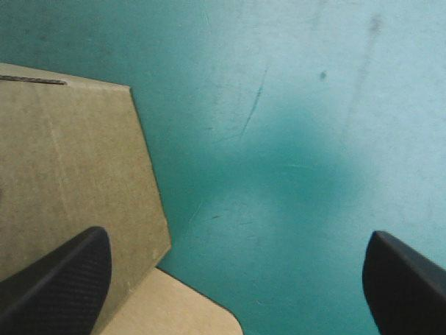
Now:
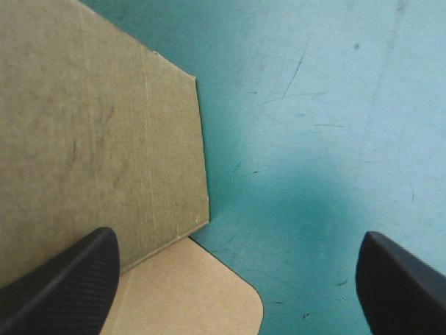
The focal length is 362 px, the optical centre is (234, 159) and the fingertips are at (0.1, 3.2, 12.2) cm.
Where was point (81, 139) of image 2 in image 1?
out of view
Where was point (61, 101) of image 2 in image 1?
out of view
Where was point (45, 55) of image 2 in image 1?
out of view
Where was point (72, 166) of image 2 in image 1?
out of view
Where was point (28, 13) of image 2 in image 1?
out of view
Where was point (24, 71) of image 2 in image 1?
out of view
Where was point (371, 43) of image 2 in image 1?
[340, 70]
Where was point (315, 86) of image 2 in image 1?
[277, 121]
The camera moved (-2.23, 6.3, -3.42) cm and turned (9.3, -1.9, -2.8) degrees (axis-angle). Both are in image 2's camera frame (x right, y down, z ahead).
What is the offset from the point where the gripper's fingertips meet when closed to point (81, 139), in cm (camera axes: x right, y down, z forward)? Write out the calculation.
Match in image 1: out of view, so can't triangulate
Estimated depth ≈ 12.4 cm
Right of the camera = (x - centre x) * depth / focal length = (81 - 234) * 12.4 / 362 = -5.2 cm
Down from the camera = (y - centre y) * depth / focal length = (139 - 159) * 12.4 / 362 = -0.7 cm
Offset = (right, down, depth) - fingertips = (-5.2, -0.7, 12.4) - (0.1, 3.2, 12.2) = (-5.3, -3.9, 0.2) cm
Would the fingertips close on that exact spot? no
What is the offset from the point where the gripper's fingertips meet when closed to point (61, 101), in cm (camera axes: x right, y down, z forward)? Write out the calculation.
Match in image 1: out of view, so can't triangulate
Estimated depth ≈ 11.7 cm
Right of the camera = (x - centre x) * depth / focal length = (61 - 234) * 11.7 / 362 = -5.6 cm
Down from the camera = (y - centre y) * depth / focal length = (101 - 159) * 11.7 / 362 = -1.9 cm
Offset = (right, down, depth) - fingertips = (-5.6, -1.9, 11.7) - (0.1, 3.2, 12.2) = (-5.7, -5.1, -0.5) cm
Would the fingertips close on that exact spot? no
